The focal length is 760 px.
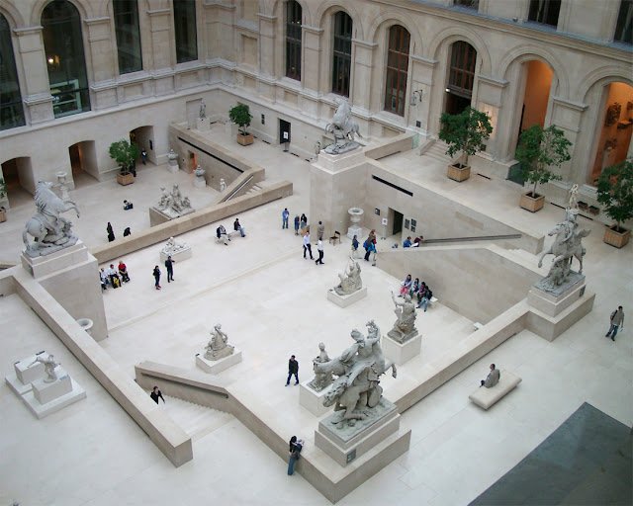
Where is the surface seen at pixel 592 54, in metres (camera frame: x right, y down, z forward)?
(10.16, -7.29, 28.05)

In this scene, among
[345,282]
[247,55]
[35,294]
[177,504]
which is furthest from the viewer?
[247,55]

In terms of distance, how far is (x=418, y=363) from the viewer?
82.3ft

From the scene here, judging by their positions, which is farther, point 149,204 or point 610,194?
point 149,204

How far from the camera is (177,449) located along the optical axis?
59.1 ft

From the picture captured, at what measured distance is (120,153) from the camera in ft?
129

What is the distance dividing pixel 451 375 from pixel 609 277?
27.7ft

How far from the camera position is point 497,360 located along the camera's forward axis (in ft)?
73.9

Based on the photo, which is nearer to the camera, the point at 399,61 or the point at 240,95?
the point at 399,61

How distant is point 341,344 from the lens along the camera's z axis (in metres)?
26.1

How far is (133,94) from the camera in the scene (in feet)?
133

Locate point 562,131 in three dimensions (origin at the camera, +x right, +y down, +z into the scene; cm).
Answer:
(922, -454, 2861)

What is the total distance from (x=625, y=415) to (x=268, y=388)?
33.6ft

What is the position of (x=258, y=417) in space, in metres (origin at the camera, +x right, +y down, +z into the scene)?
(-1.45, 4.14, 19.17)

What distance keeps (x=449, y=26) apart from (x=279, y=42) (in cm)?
1130

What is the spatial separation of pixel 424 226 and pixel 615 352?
33.4ft

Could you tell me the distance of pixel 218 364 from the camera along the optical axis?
2448 centimetres

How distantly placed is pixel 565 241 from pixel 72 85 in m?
26.4

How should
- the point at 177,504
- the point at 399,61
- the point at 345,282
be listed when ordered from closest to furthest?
the point at 177,504, the point at 345,282, the point at 399,61

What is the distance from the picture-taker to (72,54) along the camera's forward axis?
37625 mm

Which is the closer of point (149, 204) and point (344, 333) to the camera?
point (344, 333)

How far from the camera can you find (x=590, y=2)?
90.5 ft

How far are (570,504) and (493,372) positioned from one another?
8.36 m
